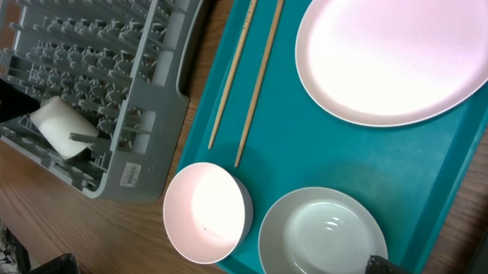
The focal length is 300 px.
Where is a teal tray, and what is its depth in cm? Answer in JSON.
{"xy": [398, 167], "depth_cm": 29.2}
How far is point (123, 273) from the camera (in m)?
0.481
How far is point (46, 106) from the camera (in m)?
0.454
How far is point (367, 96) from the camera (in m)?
0.312
